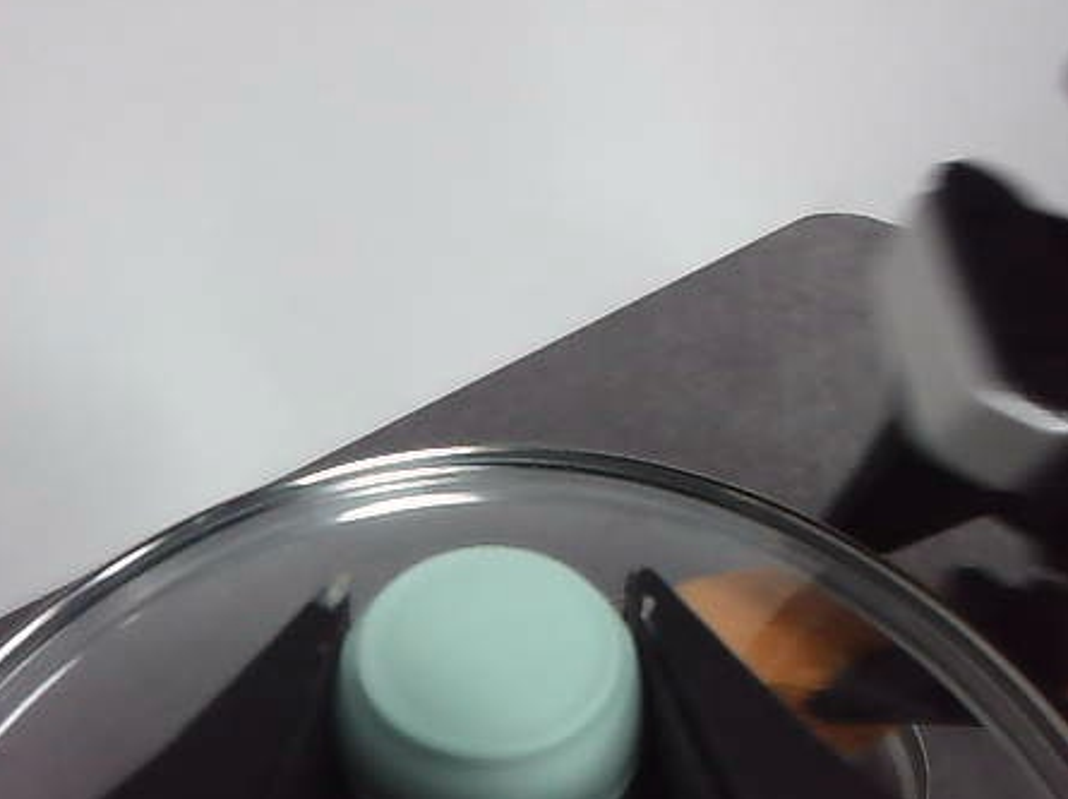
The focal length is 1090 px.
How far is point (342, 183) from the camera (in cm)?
71.5
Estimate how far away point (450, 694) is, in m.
0.096
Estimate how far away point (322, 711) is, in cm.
9.8
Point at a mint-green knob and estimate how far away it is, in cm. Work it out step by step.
Location: (488, 682)
Edges: (339, 701), (639, 701)
Size in the image = 639 − 339 = 300 px
Physical size ≈ 2.7 cm
Distance = focal length × physical size / size in the image = 1090 × 2.7 / 300 = 9.8 cm
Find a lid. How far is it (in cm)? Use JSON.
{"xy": [130, 651], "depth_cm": 15.5}
